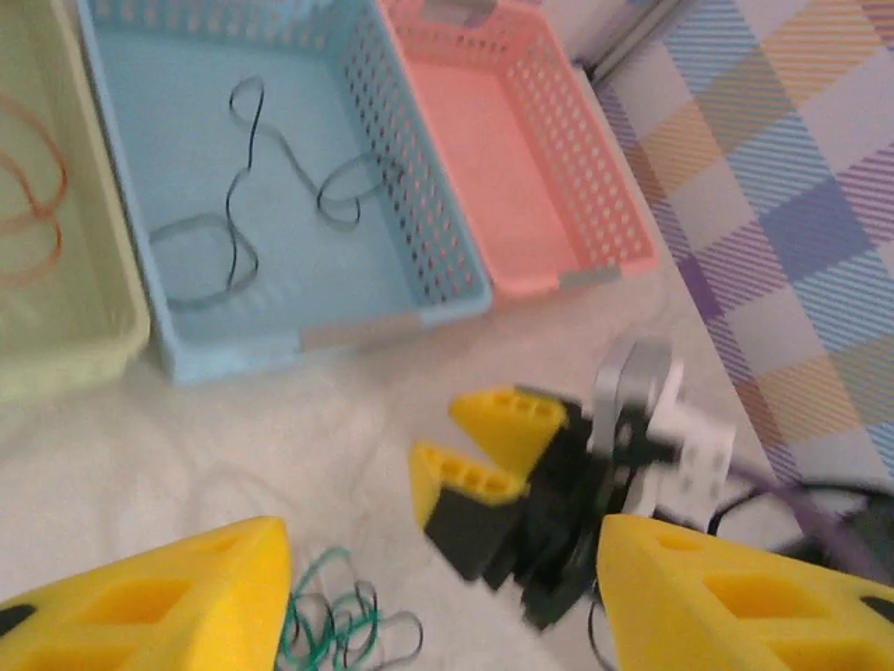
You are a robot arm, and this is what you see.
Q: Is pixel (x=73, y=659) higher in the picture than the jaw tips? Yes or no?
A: No
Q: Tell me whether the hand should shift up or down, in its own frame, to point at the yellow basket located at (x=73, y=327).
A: down
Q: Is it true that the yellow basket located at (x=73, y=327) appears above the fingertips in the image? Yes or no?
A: Yes
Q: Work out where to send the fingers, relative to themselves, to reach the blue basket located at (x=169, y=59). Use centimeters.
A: left: 20.3, up: 8.1 and forward: 39.2
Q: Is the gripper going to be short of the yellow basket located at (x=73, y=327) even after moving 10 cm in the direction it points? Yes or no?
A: Yes
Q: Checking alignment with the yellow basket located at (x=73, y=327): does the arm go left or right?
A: left
